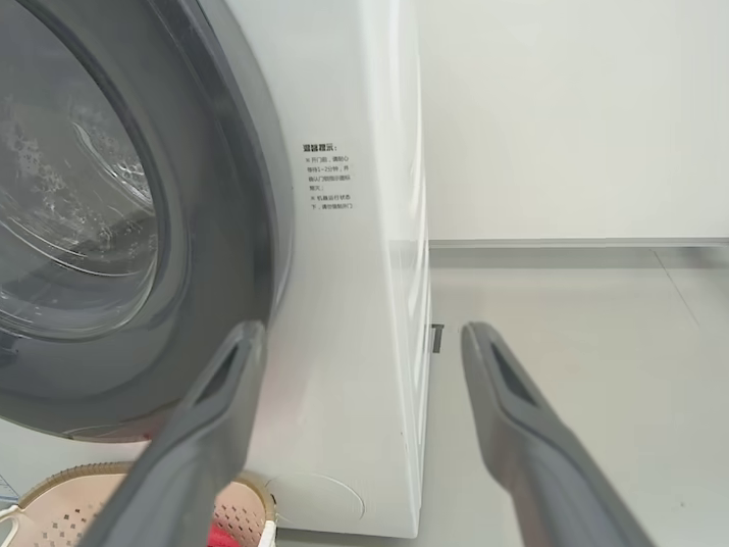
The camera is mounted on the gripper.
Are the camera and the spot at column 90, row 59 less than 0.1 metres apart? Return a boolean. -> False
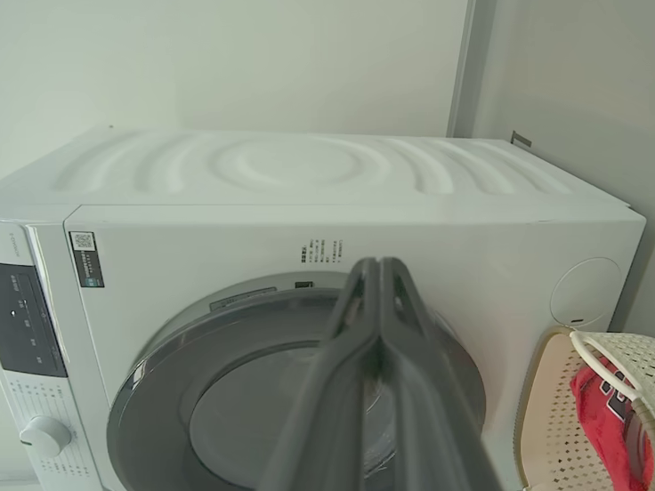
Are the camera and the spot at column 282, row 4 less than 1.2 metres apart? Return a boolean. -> True
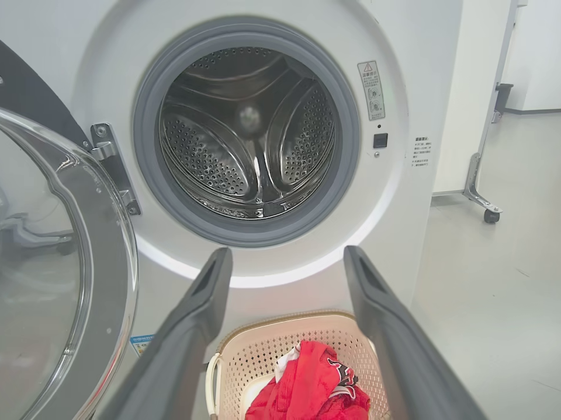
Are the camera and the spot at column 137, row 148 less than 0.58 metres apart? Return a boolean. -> True
